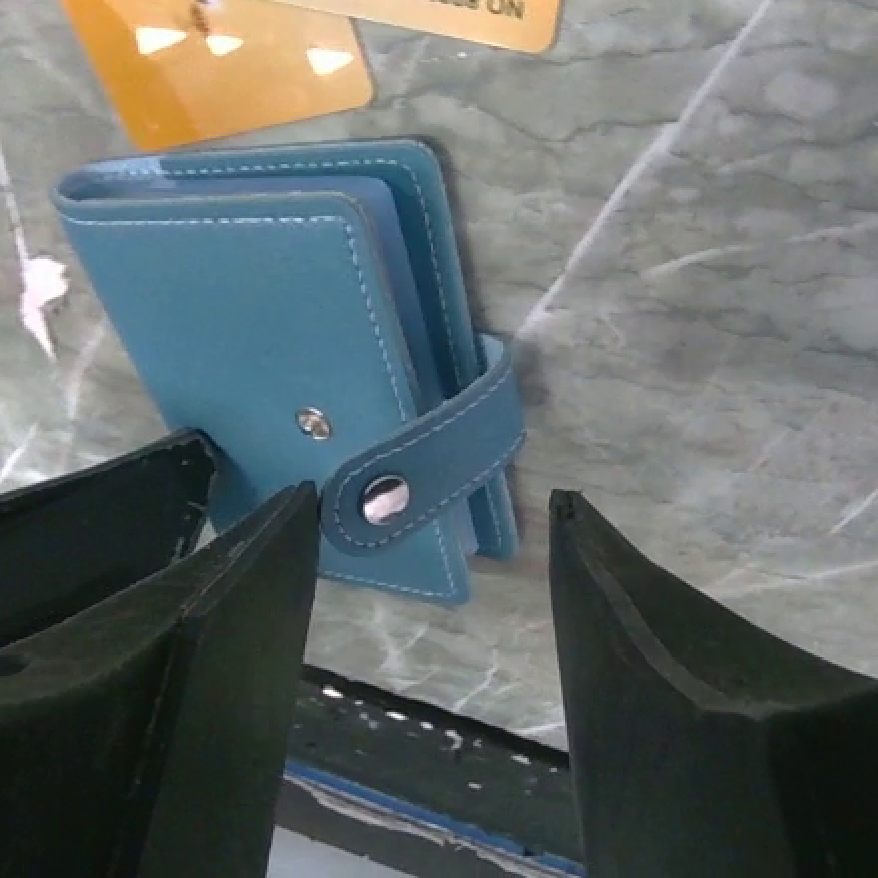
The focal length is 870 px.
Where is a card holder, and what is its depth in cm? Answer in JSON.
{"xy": [271, 261], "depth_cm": 15.1}
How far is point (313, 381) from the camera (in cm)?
16.8
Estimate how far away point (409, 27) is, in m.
0.140
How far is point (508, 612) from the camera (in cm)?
23.1
